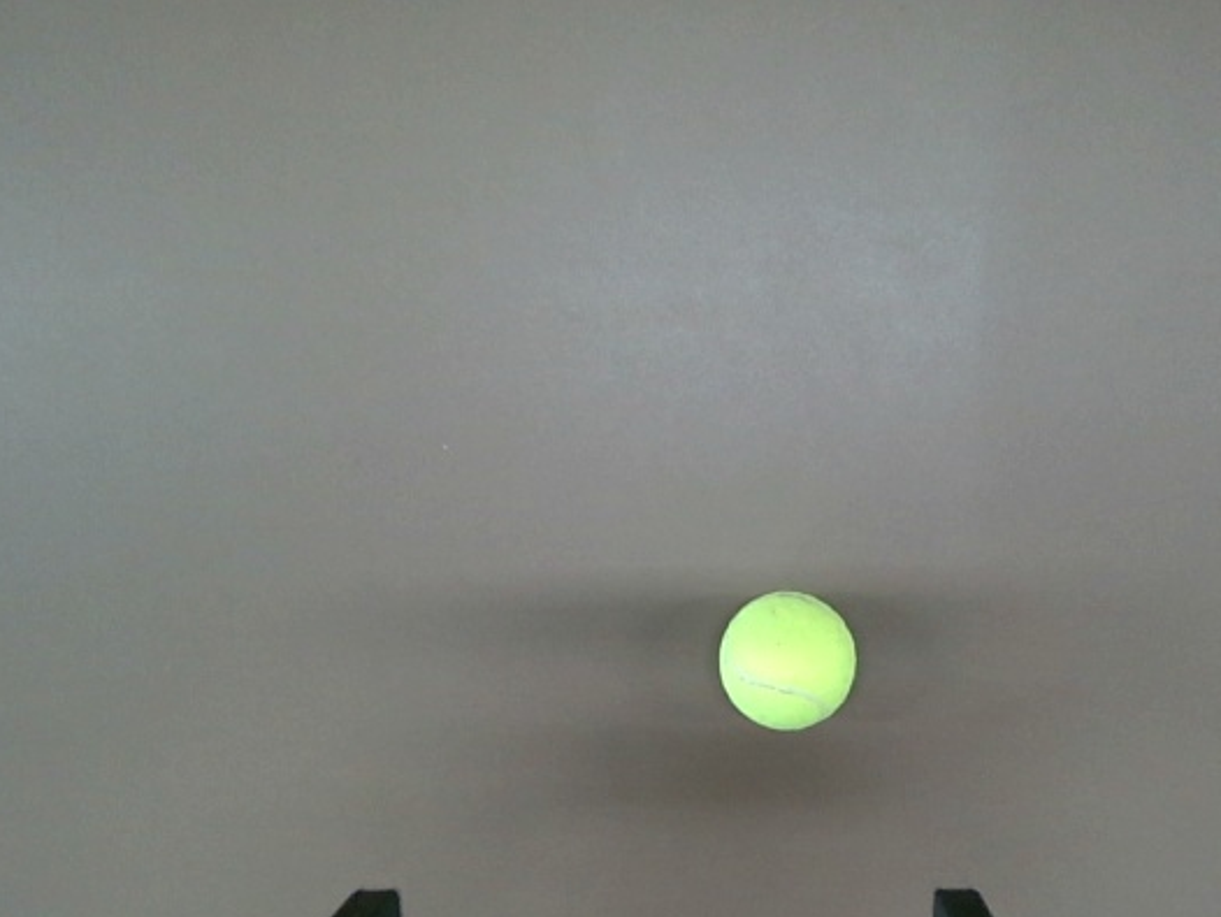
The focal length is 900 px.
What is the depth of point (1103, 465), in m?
0.45
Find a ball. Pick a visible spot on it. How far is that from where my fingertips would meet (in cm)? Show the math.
Where the fingertips would meet: pixel (670, 905), depth ~ 16.4 cm
Ball: pixel (788, 660), depth ~ 41.4 cm
Ahead = object depth - fingertip depth = 41.4 - 16.4 = 25.0 cm
Right of the fingertips ~ 3.9 cm
Down from the fingertips ~ -1.8 cm
Distance = sqrt(ahead**2 + right**2 + down**2) = sqrt(25.0**2 + 3.9**2 + (-1.8)**2) = 25.4 cm
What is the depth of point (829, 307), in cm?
44.0
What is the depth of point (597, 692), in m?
0.47
